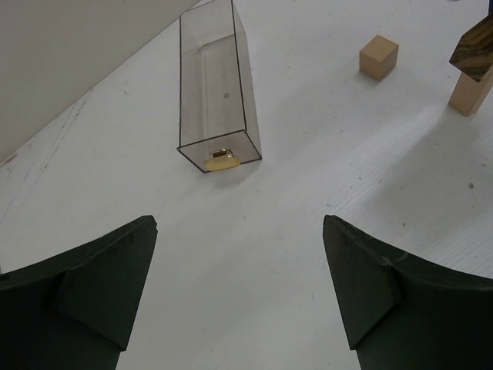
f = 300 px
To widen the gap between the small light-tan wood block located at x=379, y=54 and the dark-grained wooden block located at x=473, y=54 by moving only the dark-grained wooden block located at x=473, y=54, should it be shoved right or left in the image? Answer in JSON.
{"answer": "right"}
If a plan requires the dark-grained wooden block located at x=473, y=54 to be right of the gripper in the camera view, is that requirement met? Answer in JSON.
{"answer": "yes"}
